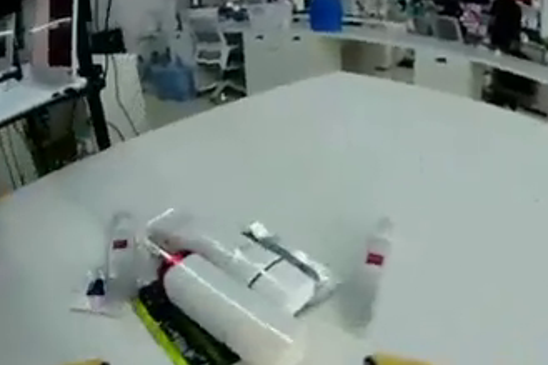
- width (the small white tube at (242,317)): 4.4 cm
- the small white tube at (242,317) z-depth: 23.4 cm
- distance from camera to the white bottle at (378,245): 29.4 cm
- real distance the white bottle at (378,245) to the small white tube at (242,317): 14.4 cm
